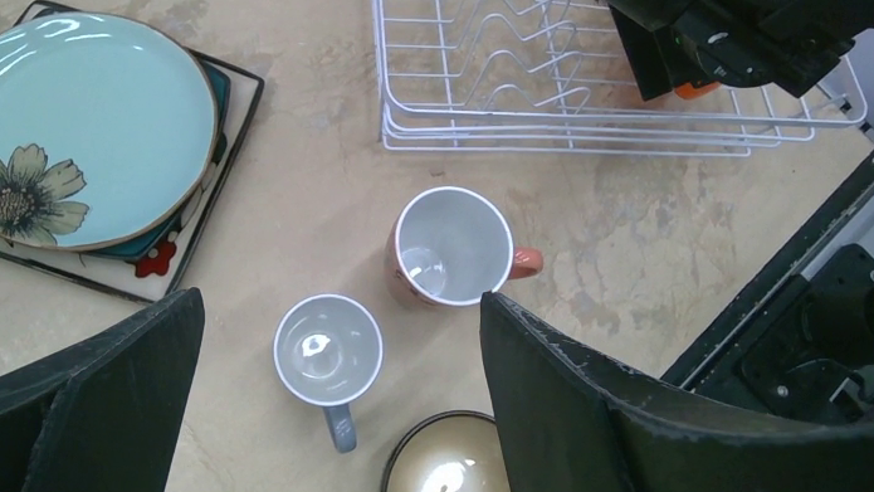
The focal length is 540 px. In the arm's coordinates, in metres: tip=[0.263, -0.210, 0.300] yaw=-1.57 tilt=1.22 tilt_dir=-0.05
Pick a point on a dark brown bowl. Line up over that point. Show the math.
Dark brown bowl: at (445, 476)
Going straight down, the gripper lands at: (306, 377)
Offset right in the image ≈ 0.107 m
Offset up in the image ≈ -0.067 m
Image right, in the arm's axes = (cos(yaw), sin(yaw)) = (cos(-1.57), sin(-1.57)) = (0.001, -1.000)
Image up, in the arm's axes = (-sin(yaw), cos(yaw)) = (1.000, 0.001)
Move = offset right · image right + offset up · image up = 0.107 · (0.001, -1.000) + (-0.067) · (1.000, 0.001) = (-0.067, -0.107) m
Target = tip + move = (0.263, -0.210) + (-0.067, -0.107) = (0.196, -0.317) m
Distance to move = √((-0.067)² + (-0.107)²) = 0.126 m
Lined up before moving (within 0.02 m)? 0.126 ≥ 0.02, so no
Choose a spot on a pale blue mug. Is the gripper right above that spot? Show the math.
Pale blue mug: at (328, 347)
Going straight down, the gripper lands at: (306, 377)
Offset right in the image ≈ 0.016 m
Offset up in the image ≈ 0.021 m
Image right, in the arm's axes = (cos(yaw), sin(yaw)) = (cos(-1.57), sin(-1.57)) = (0.001, -1.000)
Image up, in the arm's axes = (-sin(yaw), cos(yaw)) = (1.000, 0.001)
Move = offset right · image right + offset up · image up = 0.016 · (0.001, -1.000) + 0.021 · (1.000, 0.001) = (0.021, -0.016) m
Target = tip + move = (0.263, -0.210) + (0.021, -0.016) = (0.284, -0.226) m
Distance to move = √(0.021² + (-0.016)²) = 0.026 m
Lined up (within 0.02 m)? 0.026 ≥ 0.02, so no
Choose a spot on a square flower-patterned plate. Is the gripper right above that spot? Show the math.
Square flower-patterned plate: at (165, 261)
Going straight down, the gripper lands at: (306, 377)
Offset right in the image ≈ -0.109 m
Offset up in the image ≈ 0.084 m
Image right, in the arm's axes = (cos(yaw), sin(yaw)) = (cos(-1.57), sin(-1.57)) = (0.001, -1.000)
Image up, in the arm's axes = (-sin(yaw), cos(yaw)) = (1.000, 0.001)
Move = offset right · image right + offset up · image up = -0.109 · (0.001, -1.000) + 0.084 · (1.000, 0.001) = (0.084, 0.109) m
Target = tip + move = (0.263, -0.210) + (0.084, 0.109) = (0.347, -0.101) m
Distance to move = √(0.084² + 0.109²) = 0.138 m
Lined up (within 0.02 m)? 0.138 ≥ 0.02, so no
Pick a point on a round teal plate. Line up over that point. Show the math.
Round teal plate: at (76, 127)
Going straight down, the gripper lands at: (306, 377)
Offset right in the image ≈ -0.185 m
Offset up in the image ≈ 0.181 m
Image right, in the arm's axes = (cos(yaw), sin(yaw)) = (cos(-1.57), sin(-1.57)) = (0.001, -1.000)
Image up, in the arm's axes = (-sin(yaw), cos(yaw)) = (1.000, 0.001)
Move = offset right · image right + offset up · image up = -0.185 · (0.001, -1.000) + 0.181 · (1.000, 0.001) = (0.181, 0.185) m
Target = tip + move = (0.263, -0.210) + (0.181, 0.185) = (0.444, -0.025) m
Distance to move = √(0.181² + 0.185²) = 0.259 m
Lined up before moving (within 0.02 m)? 0.259 ≥ 0.02, so no
